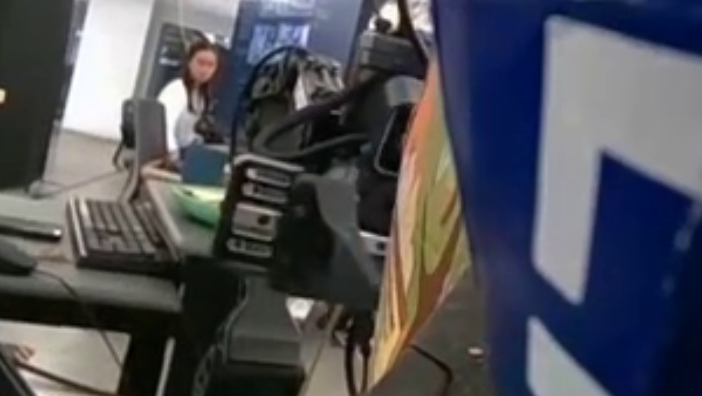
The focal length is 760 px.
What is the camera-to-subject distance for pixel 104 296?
4.024ft

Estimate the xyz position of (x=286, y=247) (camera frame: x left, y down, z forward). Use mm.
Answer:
(31, 24, 390)

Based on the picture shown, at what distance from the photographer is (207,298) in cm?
126.2

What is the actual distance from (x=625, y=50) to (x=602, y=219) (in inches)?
0.46

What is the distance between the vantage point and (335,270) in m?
0.380

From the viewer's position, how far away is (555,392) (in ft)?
0.185

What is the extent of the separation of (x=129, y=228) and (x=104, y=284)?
31.0 cm

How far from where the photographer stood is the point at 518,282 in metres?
0.060

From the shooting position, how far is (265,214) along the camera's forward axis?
15.38 inches

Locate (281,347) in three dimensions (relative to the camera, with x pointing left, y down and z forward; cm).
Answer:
(6.1, 13.8, 72.3)

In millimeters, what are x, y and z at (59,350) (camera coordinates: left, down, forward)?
(419, 220, 1175)

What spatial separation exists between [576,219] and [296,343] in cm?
70.1

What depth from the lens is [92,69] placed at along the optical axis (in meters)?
5.156

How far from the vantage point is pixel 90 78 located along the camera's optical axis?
5164 mm

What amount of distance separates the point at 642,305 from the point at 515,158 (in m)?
0.016

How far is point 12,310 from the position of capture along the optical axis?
1164mm
